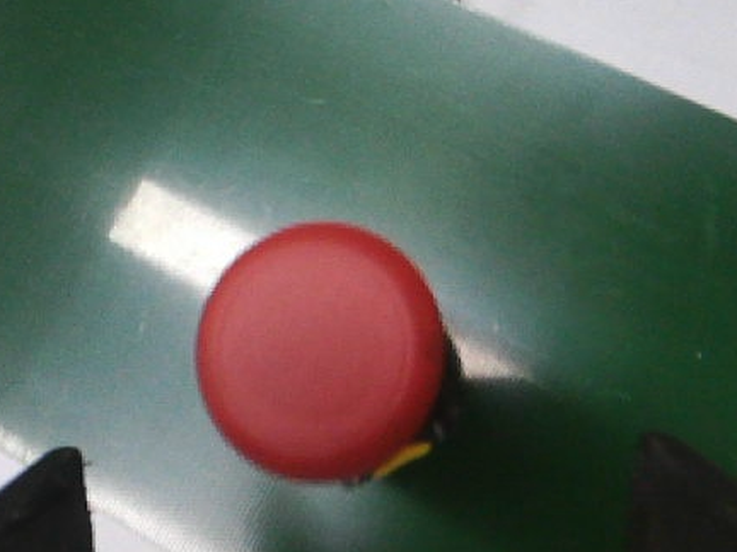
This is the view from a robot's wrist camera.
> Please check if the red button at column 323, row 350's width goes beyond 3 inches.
no
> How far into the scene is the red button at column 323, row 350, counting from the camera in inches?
4.7 inches
